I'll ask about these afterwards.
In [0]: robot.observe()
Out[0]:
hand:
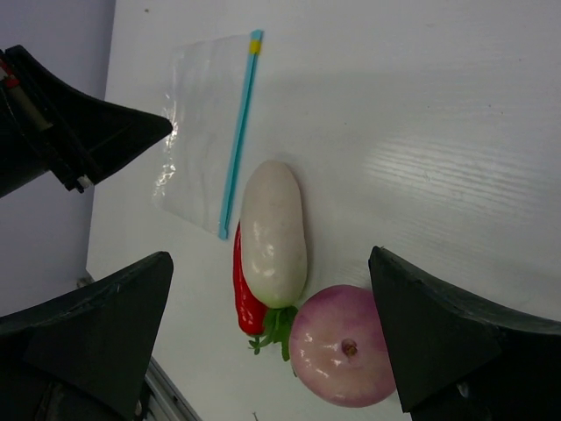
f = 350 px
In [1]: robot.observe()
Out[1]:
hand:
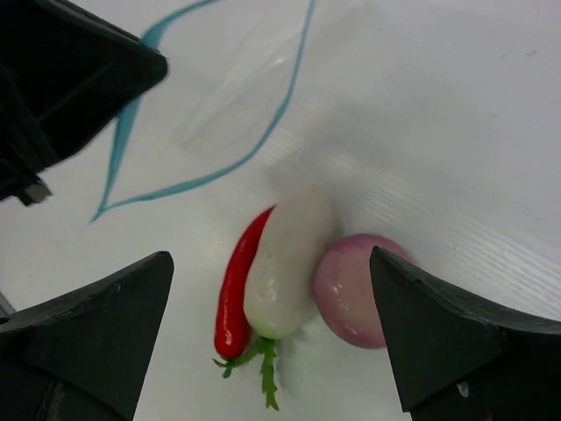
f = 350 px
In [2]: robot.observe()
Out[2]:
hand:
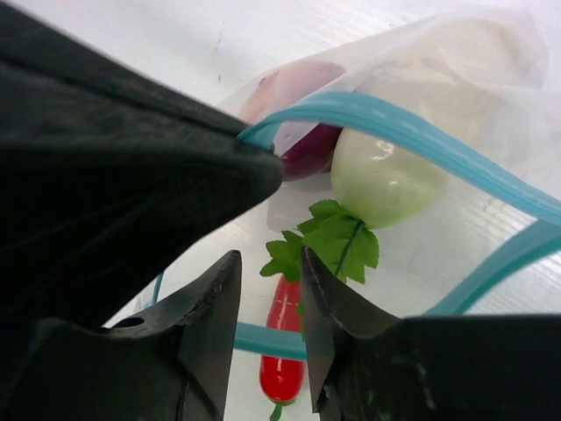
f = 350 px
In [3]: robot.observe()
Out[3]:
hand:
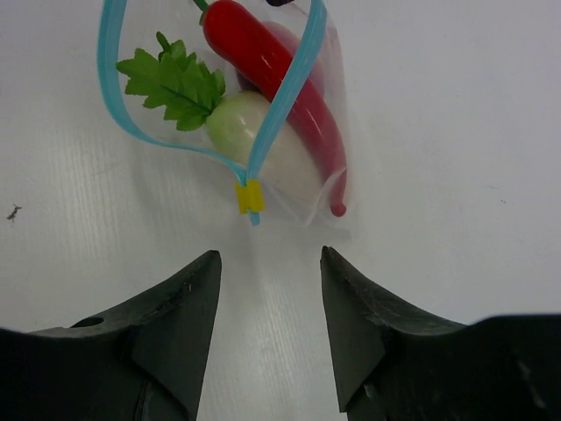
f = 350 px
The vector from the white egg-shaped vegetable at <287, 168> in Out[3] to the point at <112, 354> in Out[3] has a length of 184 millimeters.
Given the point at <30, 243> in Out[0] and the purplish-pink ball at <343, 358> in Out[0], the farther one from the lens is the point at <30, 243> in Out[0].
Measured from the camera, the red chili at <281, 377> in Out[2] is 233 millimeters away.
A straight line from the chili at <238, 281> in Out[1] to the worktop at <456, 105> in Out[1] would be 227 millimeters long.
